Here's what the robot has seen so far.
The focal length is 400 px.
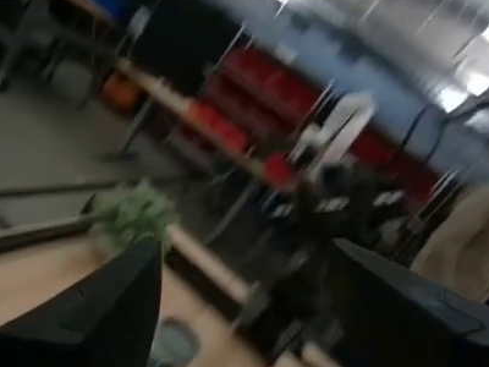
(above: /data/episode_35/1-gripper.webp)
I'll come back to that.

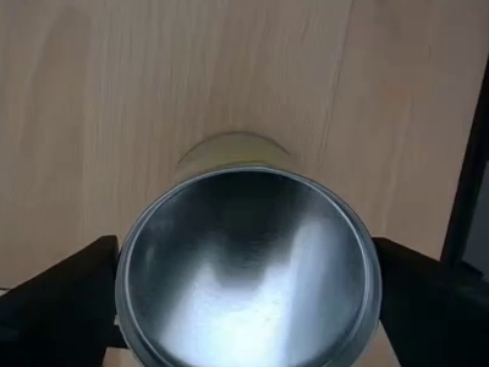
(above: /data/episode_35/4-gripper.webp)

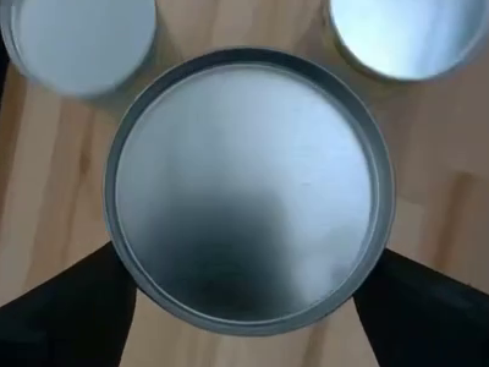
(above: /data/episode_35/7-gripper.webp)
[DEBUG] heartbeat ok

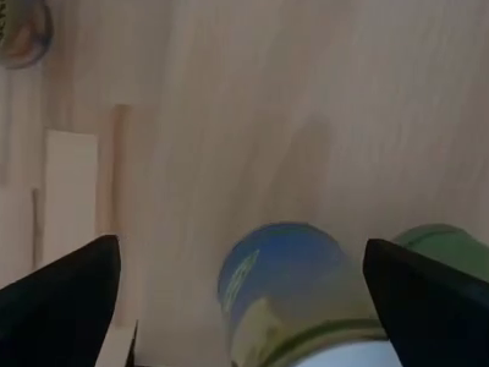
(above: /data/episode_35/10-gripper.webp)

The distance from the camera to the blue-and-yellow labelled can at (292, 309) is 0.13 metres.
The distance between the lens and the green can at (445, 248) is 0.18 metres.
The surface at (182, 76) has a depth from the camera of 0.18 metres.
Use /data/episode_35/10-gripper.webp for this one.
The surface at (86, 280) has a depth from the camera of 0.08 metres.
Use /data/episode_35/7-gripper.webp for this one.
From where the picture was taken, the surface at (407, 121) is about 0.26 metres away.
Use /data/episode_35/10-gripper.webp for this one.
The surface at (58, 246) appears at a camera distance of 0.33 metres.
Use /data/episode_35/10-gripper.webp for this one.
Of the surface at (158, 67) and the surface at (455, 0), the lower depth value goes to the surface at (455, 0).
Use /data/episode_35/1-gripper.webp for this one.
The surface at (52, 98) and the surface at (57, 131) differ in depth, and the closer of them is the surface at (57, 131).
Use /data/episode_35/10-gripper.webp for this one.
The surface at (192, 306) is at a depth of 0.20 metres.
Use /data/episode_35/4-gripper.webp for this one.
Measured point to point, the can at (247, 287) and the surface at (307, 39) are 0.12 metres apart.
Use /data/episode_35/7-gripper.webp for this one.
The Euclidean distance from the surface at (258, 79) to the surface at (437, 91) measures 0.20 metres.
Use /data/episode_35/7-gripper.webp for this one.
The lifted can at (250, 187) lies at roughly 0.09 metres from the camera.
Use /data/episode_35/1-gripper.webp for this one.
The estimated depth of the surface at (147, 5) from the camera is 3.79 metres.
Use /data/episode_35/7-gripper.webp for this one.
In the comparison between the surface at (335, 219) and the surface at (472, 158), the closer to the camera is the surface at (335, 219).
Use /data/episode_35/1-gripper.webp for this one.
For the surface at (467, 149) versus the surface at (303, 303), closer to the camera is the surface at (303, 303).
